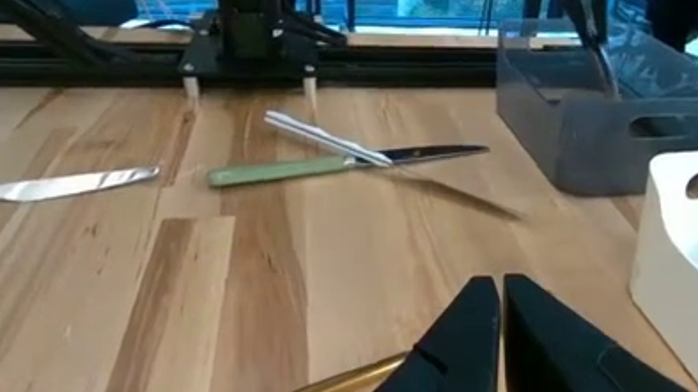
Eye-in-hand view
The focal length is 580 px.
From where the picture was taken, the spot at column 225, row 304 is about 31.9 cm away.
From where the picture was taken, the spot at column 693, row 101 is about 36.3 cm away.
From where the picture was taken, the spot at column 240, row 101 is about 54.6 cm away.
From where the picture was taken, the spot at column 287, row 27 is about 59.8 cm away.
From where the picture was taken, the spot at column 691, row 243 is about 31.6 cm away.
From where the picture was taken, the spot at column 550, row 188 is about 41.7 cm away.
